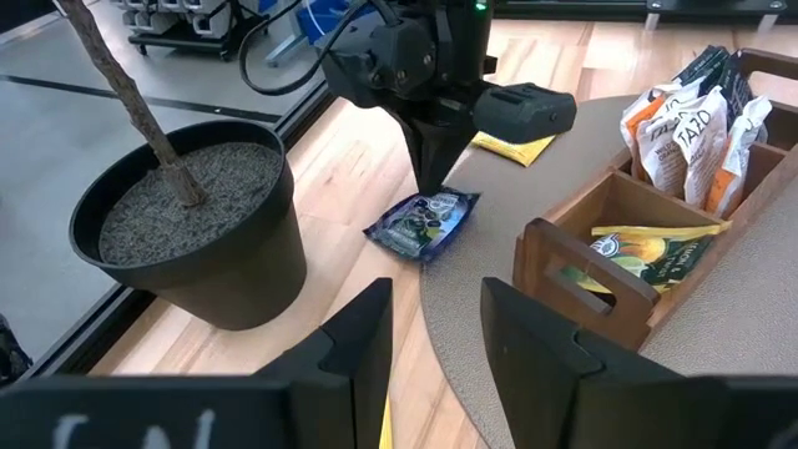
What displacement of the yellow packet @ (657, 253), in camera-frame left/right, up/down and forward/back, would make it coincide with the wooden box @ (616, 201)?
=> 0.004 m to the left, then 0.031 m up, then 0.036 m forward
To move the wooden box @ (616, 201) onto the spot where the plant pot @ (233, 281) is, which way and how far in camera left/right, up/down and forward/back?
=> 0.227 m to the left, then 0.046 m down, then 0.035 m back
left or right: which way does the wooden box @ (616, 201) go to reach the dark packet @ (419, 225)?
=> Left
